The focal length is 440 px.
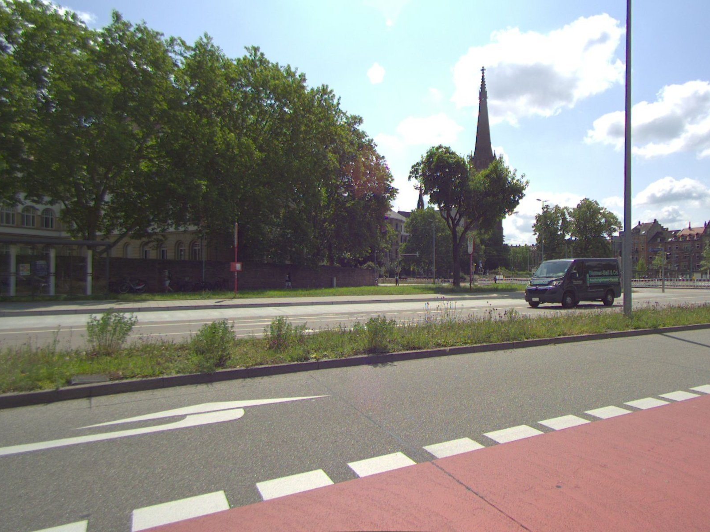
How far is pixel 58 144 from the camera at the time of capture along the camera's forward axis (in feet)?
70.8

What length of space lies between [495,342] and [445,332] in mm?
936

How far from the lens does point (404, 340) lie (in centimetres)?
761

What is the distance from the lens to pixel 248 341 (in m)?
7.57

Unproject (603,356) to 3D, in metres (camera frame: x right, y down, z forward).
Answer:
(4.27, 1.49, 7.23)

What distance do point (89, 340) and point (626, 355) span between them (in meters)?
8.51

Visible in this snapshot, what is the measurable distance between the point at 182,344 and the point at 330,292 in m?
16.8

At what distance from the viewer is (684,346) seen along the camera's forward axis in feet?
26.9

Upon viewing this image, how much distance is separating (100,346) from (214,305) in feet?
40.1

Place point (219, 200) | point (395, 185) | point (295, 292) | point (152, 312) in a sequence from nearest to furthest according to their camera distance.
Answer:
point (152, 312), point (295, 292), point (219, 200), point (395, 185)

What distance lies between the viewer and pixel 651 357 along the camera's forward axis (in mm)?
7085

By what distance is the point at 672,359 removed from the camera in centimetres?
693

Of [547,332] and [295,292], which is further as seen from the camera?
[295,292]

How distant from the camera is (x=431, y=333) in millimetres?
8192

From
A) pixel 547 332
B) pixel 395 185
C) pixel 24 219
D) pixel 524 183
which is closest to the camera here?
pixel 547 332

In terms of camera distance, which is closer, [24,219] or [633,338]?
[633,338]

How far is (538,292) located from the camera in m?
19.3

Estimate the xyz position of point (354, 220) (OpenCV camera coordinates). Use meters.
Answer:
(0.03, -4.31, 42.64)

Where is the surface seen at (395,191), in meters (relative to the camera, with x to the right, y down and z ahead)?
(4.32, -7.64, 46.34)

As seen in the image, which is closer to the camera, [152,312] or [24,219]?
[152,312]

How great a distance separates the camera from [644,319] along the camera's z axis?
1052 centimetres

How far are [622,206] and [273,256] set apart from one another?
106 ft

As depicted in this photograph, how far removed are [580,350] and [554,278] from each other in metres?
12.1
